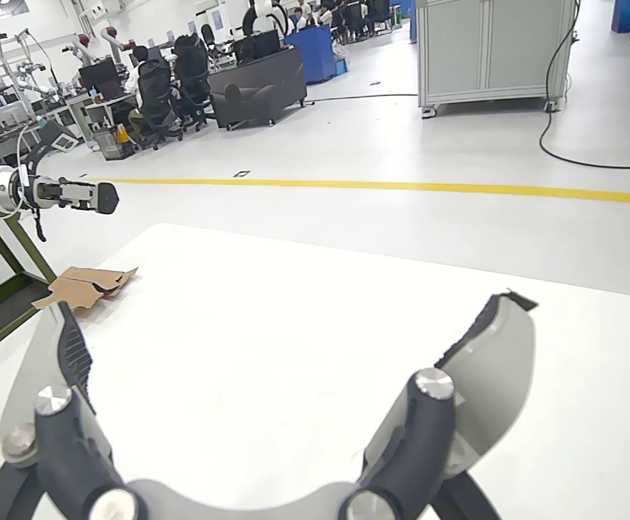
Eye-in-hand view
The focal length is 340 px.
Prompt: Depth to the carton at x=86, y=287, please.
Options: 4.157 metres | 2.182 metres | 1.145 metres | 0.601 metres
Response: 0.601 metres

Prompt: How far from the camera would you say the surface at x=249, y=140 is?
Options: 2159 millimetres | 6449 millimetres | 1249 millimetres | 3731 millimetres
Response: 3731 millimetres

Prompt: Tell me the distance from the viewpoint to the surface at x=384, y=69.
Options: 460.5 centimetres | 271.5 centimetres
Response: 460.5 centimetres

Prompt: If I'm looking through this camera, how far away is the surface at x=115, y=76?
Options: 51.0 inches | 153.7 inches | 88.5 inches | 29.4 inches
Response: 153.7 inches

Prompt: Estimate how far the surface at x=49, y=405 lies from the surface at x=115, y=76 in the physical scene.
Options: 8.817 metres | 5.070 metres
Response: 5.070 metres

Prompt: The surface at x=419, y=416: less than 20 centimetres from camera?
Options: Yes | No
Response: Yes

